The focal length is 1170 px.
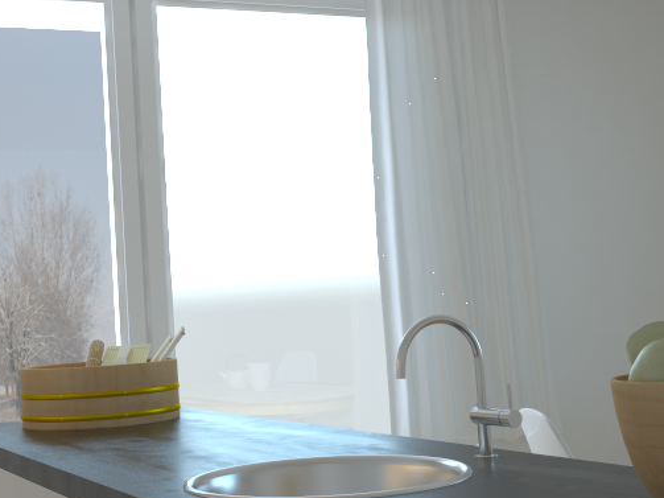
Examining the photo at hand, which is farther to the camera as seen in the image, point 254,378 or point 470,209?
point 470,209

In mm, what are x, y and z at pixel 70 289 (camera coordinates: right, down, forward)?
(-941, 148, 4162)

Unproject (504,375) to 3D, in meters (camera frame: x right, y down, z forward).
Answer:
(0.69, 0.51, 4.79)

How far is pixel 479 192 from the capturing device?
484 cm

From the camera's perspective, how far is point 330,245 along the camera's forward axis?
4.68m

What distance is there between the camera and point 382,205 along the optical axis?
4.66 metres

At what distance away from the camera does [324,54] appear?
473 cm

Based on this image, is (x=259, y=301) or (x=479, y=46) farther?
(x=479, y=46)

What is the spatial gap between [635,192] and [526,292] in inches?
32.0

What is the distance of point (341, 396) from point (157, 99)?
53.9 inches

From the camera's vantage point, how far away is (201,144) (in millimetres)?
4446

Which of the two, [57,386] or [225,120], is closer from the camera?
[57,386]

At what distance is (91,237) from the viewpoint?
4.21m

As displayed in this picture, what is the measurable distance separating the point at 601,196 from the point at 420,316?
1.15 meters

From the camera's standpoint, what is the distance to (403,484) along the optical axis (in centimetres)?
179

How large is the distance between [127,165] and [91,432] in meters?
1.90

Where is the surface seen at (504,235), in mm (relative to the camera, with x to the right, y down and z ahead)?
(708, -56, 4866)

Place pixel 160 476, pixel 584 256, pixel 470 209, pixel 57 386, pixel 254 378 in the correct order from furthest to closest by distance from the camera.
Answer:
pixel 584 256 > pixel 470 209 > pixel 254 378 > pixel 57 386 > pixel 160 476

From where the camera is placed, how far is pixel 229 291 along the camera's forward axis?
4.46m

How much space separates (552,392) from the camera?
4918 mm

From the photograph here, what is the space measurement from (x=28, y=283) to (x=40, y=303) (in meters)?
0.08

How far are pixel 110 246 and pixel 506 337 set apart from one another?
1655mm

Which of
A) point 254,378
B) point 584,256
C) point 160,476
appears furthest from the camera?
point 584,256
